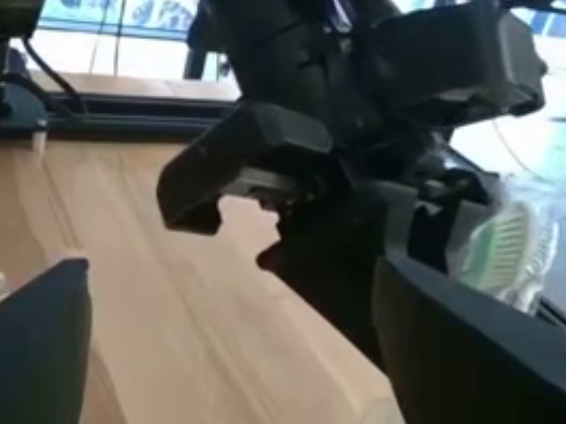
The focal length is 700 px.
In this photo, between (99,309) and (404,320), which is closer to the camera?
(404,320)

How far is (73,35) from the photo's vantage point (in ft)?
10.709

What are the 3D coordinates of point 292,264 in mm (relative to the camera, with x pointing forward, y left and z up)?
(258, -2, -19)

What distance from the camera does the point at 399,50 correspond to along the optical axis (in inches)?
10.60

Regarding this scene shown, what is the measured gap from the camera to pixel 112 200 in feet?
1.782

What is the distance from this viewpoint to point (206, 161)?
0.709ft

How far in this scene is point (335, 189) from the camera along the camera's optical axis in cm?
24.5

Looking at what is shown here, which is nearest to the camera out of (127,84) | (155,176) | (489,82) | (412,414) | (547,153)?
(412,414)

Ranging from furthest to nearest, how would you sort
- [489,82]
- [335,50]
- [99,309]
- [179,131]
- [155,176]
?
[179,131] > [155,176] > [99,309] > [335,50] > [489,82]

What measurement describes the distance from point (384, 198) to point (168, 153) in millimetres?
430

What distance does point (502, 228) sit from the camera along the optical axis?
0.263 m

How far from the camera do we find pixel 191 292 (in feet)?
1.542

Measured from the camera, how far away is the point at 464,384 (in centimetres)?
8.5

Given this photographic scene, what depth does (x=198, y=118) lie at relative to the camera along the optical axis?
70.4 centimetres

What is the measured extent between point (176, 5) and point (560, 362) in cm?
346.4

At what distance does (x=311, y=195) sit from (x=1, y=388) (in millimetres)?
188

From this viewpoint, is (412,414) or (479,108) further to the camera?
(479,108)

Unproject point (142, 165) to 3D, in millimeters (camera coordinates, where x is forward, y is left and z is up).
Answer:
(608, 126, 41)

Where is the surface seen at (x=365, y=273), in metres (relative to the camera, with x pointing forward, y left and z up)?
(0.254, -0.028, -0.021)

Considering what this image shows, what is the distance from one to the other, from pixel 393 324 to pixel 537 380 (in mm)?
32

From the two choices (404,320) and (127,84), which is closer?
(404,320)

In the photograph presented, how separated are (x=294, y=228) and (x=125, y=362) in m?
0.187

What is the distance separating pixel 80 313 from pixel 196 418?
297 millimetres
